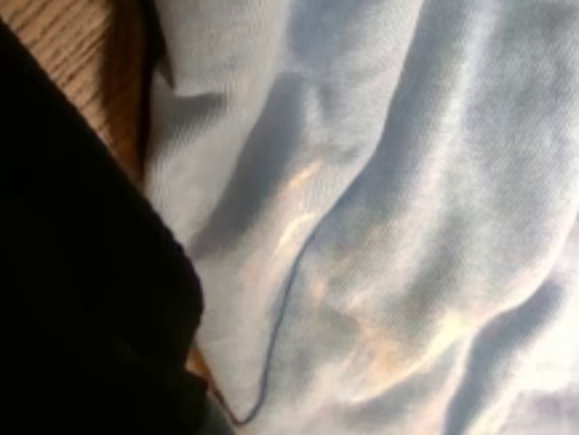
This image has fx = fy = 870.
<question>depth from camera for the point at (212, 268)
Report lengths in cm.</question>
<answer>17.5 cm</answer>
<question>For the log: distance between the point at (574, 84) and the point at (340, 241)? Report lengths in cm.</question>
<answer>5.5 cm</answer>
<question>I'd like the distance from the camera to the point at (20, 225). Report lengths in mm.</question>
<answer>149 mm</answer>
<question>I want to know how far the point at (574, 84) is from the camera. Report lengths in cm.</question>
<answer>17.0 cm</answer>
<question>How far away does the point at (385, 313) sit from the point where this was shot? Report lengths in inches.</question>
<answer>7.8 in</answer>
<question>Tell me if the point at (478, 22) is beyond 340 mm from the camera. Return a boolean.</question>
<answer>false</answer>
